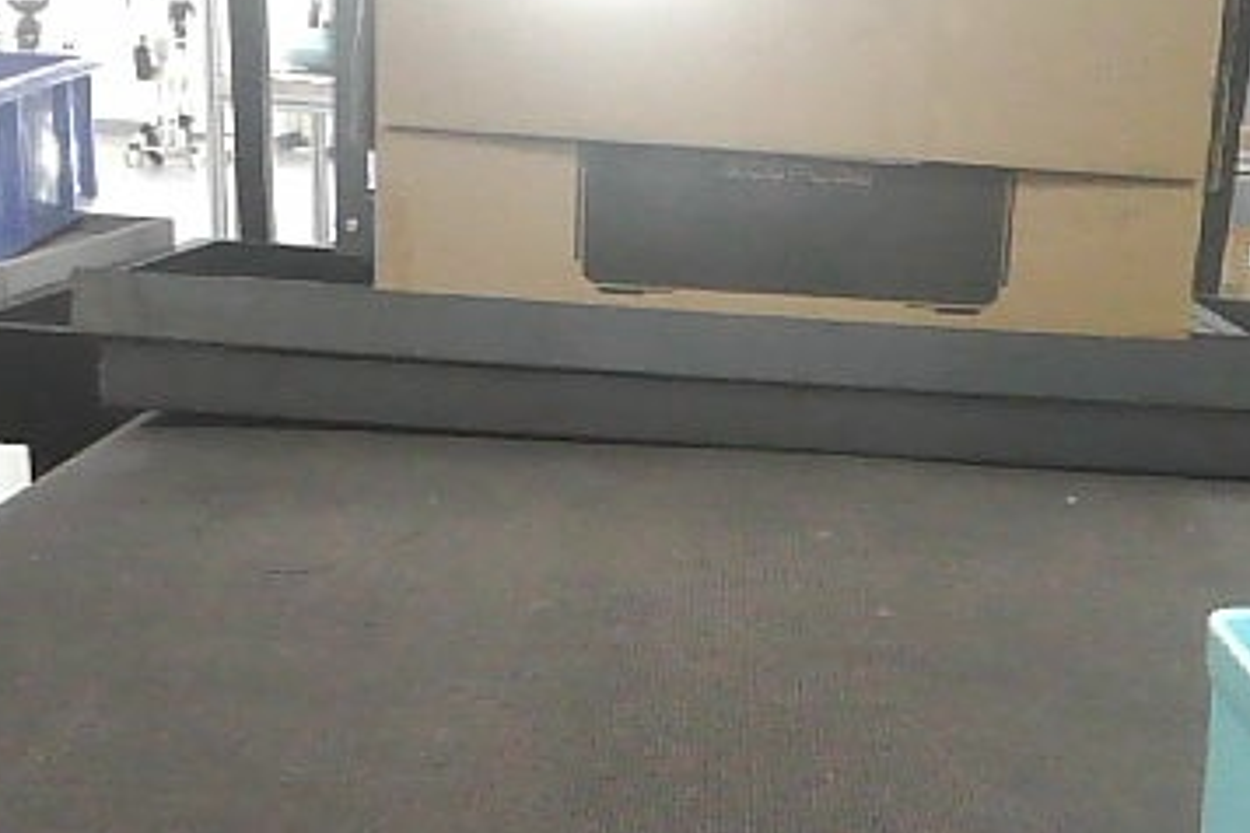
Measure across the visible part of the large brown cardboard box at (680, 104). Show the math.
Real size ≈ 45.4 cm
Edges: (379, 87), (1207, 136)
Size in the image = √((1207 - 379)² + (136 - 87)²) = 829 px
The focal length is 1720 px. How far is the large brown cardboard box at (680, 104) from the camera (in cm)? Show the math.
Depth = focal length · real size / size in the image = 1720 · 45.4 / 829 = 94.2 cm
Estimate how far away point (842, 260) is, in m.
0.961
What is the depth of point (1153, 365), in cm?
96.2
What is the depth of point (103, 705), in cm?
59.6
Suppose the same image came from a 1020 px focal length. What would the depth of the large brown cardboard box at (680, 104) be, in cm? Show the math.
Depth = focal length · real size / size in the image = 1020 · 45.4 / 829 = 55.9 cm
